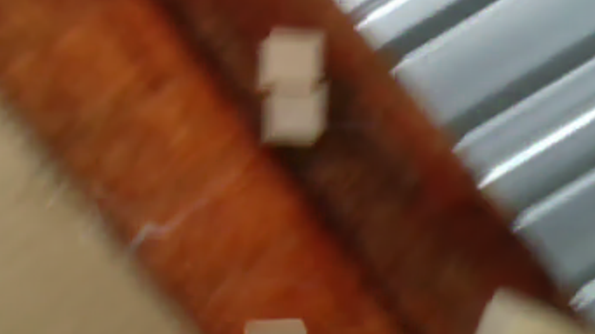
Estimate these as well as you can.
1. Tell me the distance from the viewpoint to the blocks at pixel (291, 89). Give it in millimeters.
About 292 mm.
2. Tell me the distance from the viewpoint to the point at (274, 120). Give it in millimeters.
About 293 mm.
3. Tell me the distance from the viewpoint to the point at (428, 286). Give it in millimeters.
About 315 mm.
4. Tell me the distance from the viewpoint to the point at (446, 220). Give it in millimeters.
About 315 mm.
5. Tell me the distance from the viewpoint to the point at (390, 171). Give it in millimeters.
About 313 mm.
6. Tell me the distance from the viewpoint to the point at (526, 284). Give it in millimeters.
About 318 mm.
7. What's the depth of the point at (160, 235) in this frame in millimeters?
About 309 mm.
